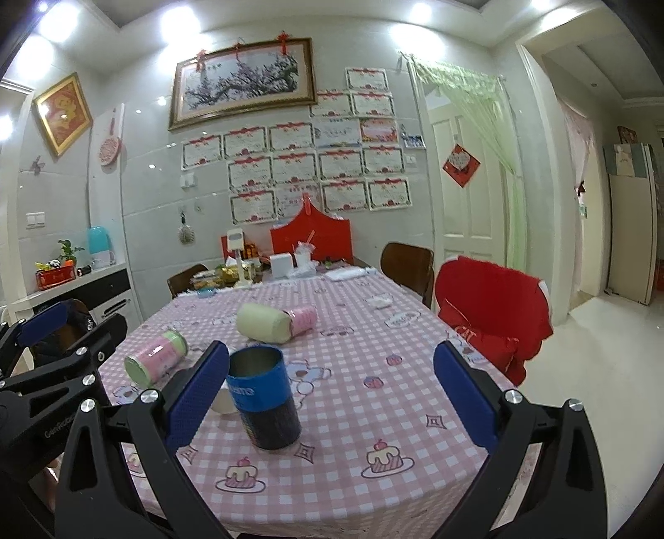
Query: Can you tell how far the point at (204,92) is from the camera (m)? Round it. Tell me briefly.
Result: 1.2 m, roughly.
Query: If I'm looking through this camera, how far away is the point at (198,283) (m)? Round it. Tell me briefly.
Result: The camera is 1.0 m from the point at (198,283).
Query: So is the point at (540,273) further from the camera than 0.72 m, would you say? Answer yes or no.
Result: yes
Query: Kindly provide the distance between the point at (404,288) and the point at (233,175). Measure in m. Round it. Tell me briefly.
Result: About 1.1 m.
